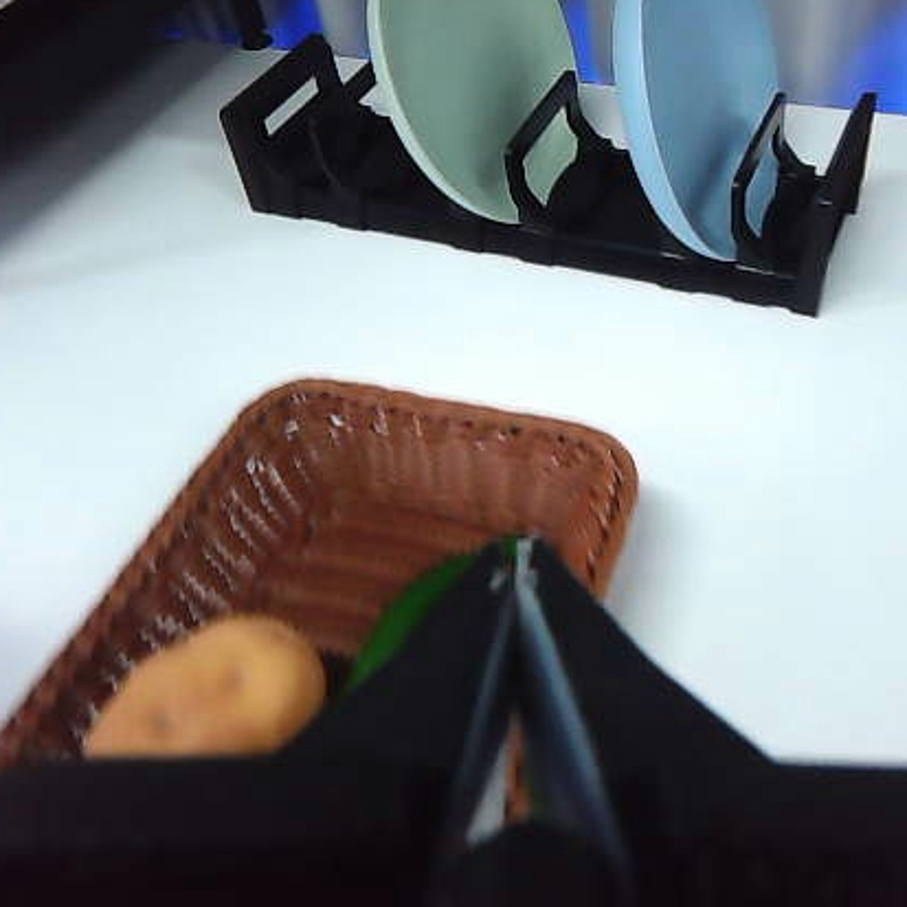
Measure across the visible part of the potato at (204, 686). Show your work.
Physical size: about 7.4 cm
Edges: (119, 689), (326, 682)
Size in the image = sqrt((326 - 119)^2 + (689 - 682)^2) = 207 px
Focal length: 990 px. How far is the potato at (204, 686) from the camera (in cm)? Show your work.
Distance = focal length * physical size / size in the image = 990 * 7.4 / 207 = 35.4 cm
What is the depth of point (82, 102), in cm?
88.2
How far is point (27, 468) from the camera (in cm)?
55.9
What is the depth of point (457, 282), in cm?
64.1
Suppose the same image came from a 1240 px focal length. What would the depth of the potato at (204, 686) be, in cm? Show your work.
Distance = focal length * physical size / size in the image = 1240 * 7.4 / 207 = 44.3 cm
